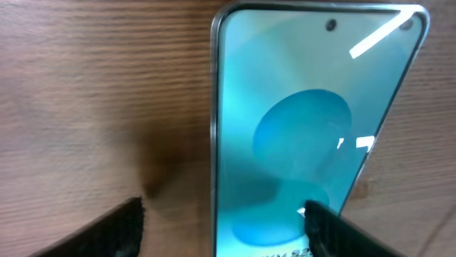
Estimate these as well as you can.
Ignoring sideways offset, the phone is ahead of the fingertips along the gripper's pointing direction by 0.7 cm.
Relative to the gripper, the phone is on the right.
